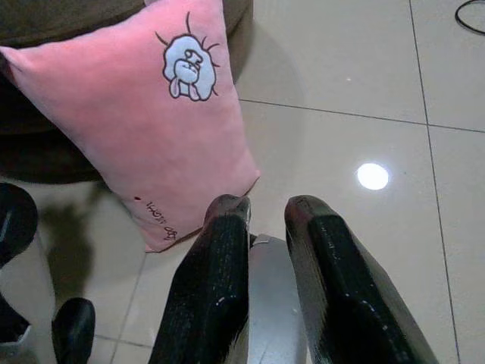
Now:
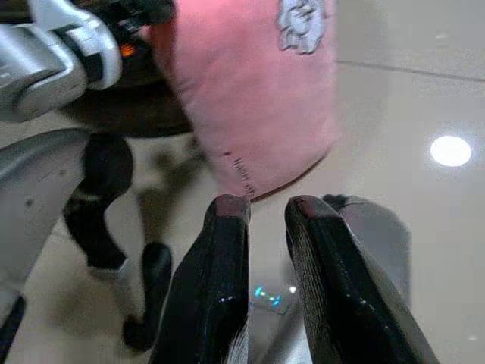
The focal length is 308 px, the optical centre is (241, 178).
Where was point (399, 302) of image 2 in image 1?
on the gripper
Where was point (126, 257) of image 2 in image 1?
[29, 323]
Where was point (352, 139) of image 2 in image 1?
[274, 173]
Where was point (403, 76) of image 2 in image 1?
[315, 114]
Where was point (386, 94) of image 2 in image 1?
[301, 130]
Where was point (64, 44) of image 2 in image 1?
out of view
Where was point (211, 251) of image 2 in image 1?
on the gripper
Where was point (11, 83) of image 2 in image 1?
out of view
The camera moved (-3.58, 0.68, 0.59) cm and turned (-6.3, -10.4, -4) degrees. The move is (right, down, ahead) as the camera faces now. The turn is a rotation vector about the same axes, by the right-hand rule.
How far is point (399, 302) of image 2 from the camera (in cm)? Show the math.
Match in image 1: it moves with the camera, so can't triangulate
Depth ≈ 6.1 cm
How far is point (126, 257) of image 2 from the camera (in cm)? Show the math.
Match in image 1: (29, 323)
Lens distortion: small
Without the rotation = (29, 323) rotated by (6.3, 10.4, 4) degrees = (102, 261)
Shift in x = 102 − 126 = -24 px
Pixels from centre = 102 − 241 = -139 px
Depth = (focal length × move right − pixels from centre × move ahead) / shift = (308 × (-3.58) − (-139) × 0.59) / (-24) = (-1102.64 − (-82.01)) / (-24) = -1020.63 / (-24) = 42.5 cm
